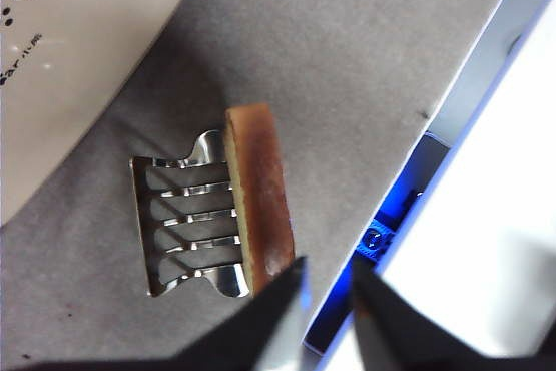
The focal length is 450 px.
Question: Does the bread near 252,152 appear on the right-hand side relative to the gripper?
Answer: no

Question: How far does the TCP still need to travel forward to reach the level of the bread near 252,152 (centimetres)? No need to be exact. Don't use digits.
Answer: six centimetres

